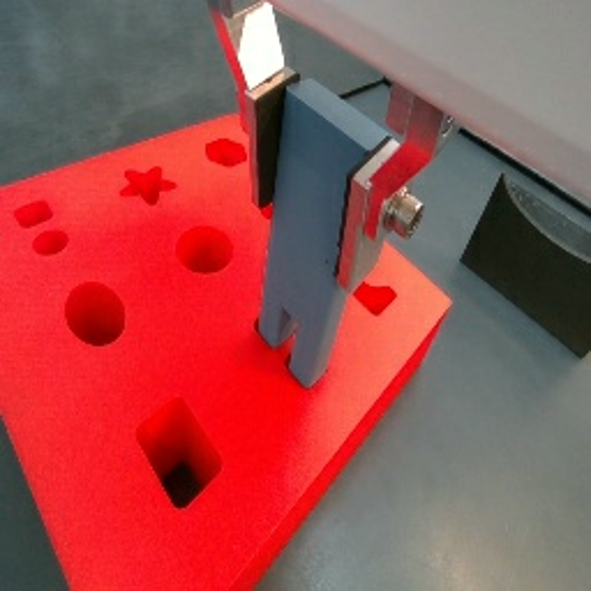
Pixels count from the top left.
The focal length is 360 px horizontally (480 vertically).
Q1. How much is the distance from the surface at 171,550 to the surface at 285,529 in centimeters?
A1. 5.1

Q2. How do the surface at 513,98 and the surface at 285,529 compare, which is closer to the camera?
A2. surface at 513,98

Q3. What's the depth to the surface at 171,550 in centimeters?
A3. 13.2

